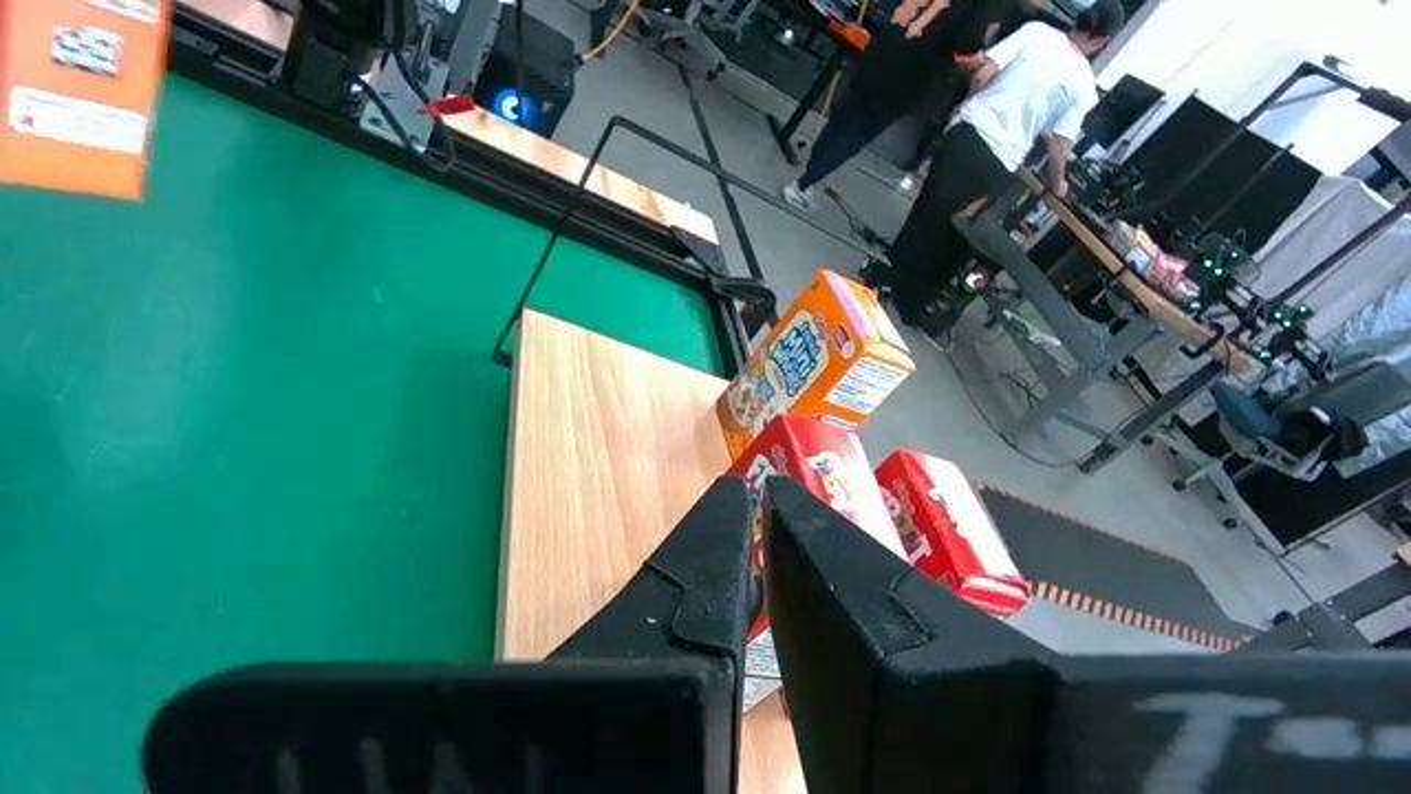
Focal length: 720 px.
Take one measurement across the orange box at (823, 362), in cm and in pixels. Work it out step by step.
Real size ≈ 12.7 cm
Endpoints: (732, 454), (879, 307)
Size in pixels = √((879 - 732)² + (454 - 307)²) = 208 px
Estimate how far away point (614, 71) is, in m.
3.615
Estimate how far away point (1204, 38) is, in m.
3.768
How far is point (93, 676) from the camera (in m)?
0.245
